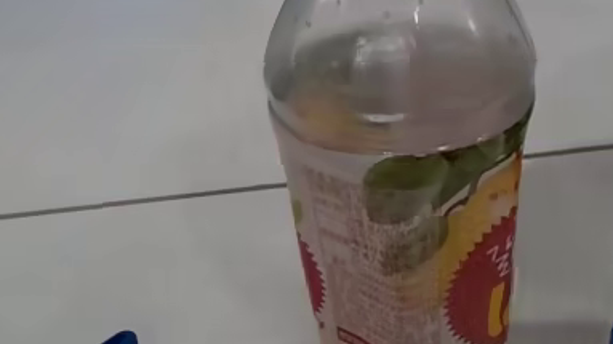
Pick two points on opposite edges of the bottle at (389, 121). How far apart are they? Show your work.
True span ≈ 6.2 cm
Opposite edges: (271, 121), (528, 121)
Span in the image = 528 - 271 = 257 px
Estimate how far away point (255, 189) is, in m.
0.363
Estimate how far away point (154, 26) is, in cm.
55.5
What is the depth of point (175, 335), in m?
0.282
